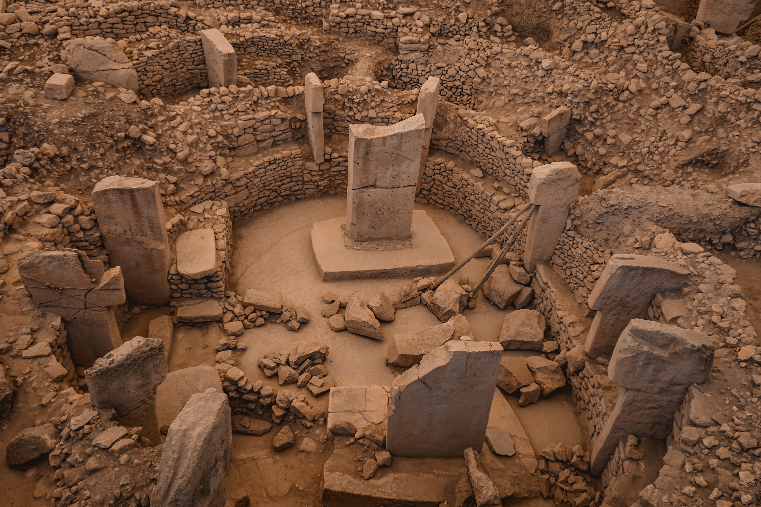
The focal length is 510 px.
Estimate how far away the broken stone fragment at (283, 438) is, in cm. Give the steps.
Edges: (273, 445), (292, 433)
True size ≈ 28.2 cm
Apparent size = √((292 − 273)² + (445 − 433)²) = 22 px
Distance = focal length × true size ÷ apparent size = 510 × 28.2 ÷ 22 = 653.7 cm
